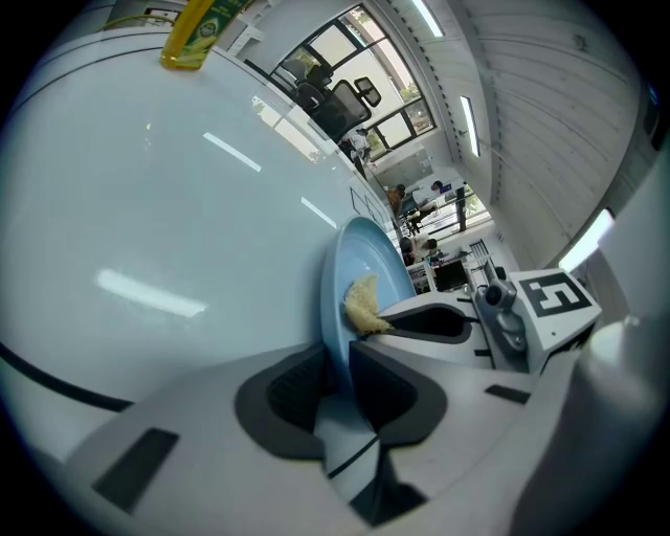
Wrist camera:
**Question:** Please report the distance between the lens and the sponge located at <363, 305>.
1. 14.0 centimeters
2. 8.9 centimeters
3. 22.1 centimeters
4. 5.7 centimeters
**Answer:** 1

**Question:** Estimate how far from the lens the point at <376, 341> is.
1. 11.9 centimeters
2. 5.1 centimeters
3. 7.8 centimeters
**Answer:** 1

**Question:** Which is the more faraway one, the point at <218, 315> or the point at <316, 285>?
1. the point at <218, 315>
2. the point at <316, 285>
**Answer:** 2

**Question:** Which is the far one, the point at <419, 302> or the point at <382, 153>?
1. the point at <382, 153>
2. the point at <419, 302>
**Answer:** 1

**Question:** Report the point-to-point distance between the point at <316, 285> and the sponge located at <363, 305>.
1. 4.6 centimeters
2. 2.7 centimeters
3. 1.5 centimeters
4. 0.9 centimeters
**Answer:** 1

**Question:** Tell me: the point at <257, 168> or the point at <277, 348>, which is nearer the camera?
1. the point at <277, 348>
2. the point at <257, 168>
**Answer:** 1

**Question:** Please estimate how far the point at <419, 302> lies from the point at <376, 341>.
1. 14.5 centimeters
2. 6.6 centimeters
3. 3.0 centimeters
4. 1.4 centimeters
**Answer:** 2

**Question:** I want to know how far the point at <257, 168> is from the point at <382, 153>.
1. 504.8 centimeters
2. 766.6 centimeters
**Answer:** 1

